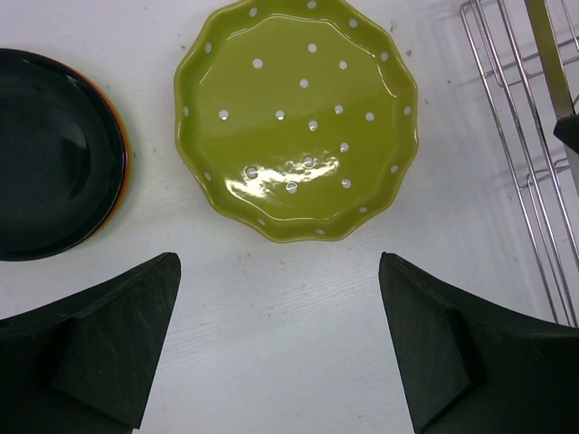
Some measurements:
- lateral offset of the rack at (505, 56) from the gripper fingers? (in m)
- 0.209 m right
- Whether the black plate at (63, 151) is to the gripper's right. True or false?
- false
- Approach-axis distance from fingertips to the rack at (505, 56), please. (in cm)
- 24.9 cm
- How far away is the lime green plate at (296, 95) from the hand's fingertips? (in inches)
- 6.7 in
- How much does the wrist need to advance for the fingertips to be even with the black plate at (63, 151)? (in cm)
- 12.4 cm
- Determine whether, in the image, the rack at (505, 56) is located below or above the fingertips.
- above
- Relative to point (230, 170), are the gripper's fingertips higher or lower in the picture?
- lower
